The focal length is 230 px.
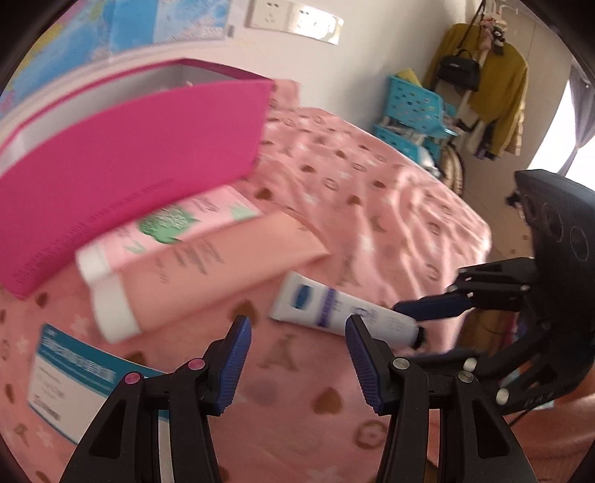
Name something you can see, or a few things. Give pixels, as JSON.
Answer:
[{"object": "blue-and-white card", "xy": [71, 375]}]

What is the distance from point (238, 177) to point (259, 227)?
3.18 inches

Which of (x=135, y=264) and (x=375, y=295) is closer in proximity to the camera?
(x=135, y=264)

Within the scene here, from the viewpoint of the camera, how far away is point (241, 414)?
0.318ft

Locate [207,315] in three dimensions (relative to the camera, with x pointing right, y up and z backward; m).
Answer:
(-0.054, -0.033, -0.126)

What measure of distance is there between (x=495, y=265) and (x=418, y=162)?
0.691 meters

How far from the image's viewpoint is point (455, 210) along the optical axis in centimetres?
27.8

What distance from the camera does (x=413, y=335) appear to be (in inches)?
5.05

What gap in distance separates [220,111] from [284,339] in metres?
0.165

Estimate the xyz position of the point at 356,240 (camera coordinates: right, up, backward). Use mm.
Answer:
(48, 17, -184)

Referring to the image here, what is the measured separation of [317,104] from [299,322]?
1.910ft

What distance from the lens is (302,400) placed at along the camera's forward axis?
0.108 meters

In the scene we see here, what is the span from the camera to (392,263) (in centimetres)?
17.9

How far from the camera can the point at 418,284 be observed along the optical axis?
0.570ft

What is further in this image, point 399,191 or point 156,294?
point 399,191

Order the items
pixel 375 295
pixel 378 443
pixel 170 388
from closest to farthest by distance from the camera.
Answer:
pixel 170 388 → pixel 378 443 → pixel 375 295

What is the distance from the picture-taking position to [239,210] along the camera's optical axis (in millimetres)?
169

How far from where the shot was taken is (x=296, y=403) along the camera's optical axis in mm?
106
